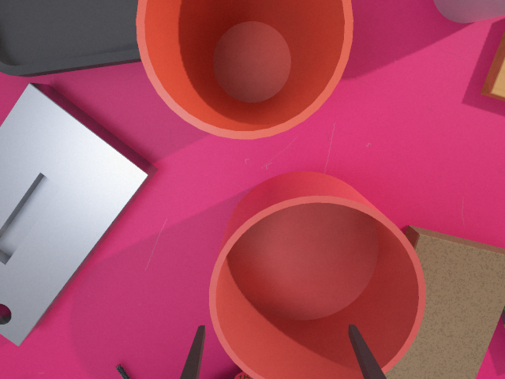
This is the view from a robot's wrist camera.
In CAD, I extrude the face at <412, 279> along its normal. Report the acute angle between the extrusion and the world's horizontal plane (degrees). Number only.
0
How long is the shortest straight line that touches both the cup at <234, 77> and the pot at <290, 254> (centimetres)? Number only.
4
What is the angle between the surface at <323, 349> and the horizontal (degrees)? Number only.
90
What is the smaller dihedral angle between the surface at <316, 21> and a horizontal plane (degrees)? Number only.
84
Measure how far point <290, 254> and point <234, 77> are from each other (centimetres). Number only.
12
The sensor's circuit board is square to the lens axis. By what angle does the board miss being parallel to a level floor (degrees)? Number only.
11
